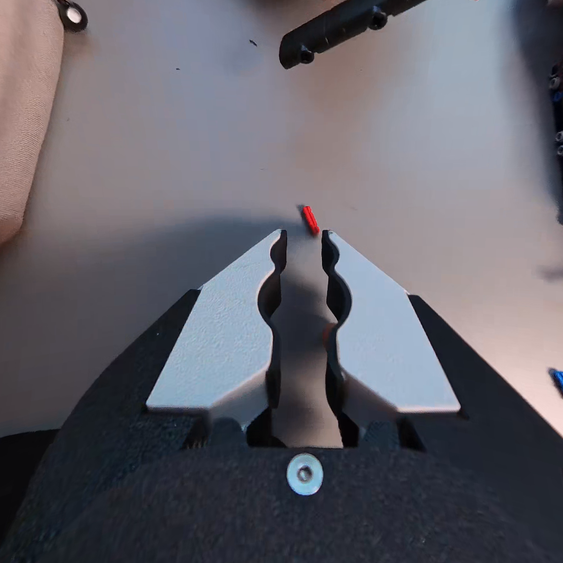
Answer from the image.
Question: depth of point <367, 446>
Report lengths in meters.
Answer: 0.058 meters

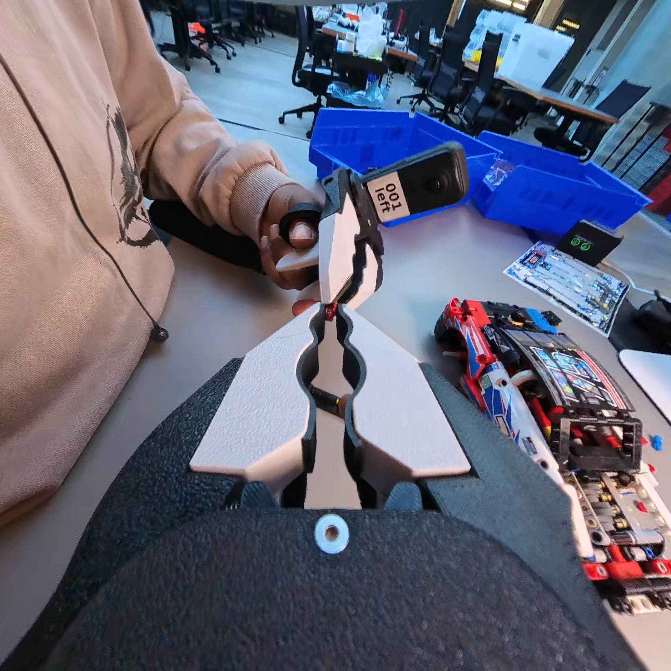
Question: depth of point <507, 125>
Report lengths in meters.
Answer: 3.018 meters

